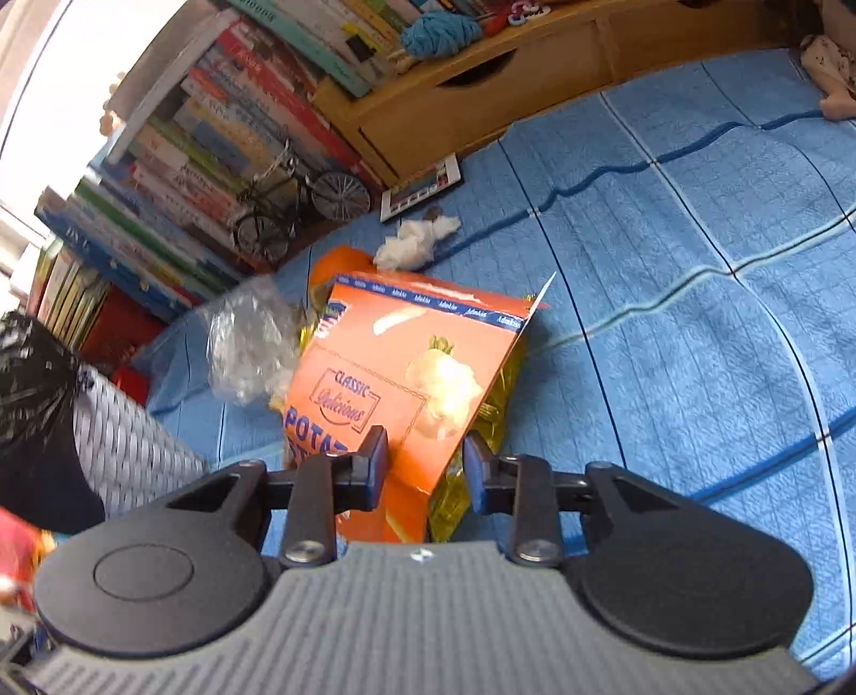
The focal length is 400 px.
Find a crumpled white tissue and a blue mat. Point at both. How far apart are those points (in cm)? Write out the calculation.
Crumpled white tissue: at (414, 240), depth ≈ 29.4 cm
Blue mat: at (668, 268), depth ≈ 19.8 cm
Offset across the image ≈ 15.3 cm
Depth offset = 29.4 - 19.8 = 9.6 cm
Distance = √(offset across the image² + depth offset²) = √(15.3² + 9.6²) = 18.1 cm
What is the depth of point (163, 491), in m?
0.283
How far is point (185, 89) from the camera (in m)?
0.279
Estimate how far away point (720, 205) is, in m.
0.194
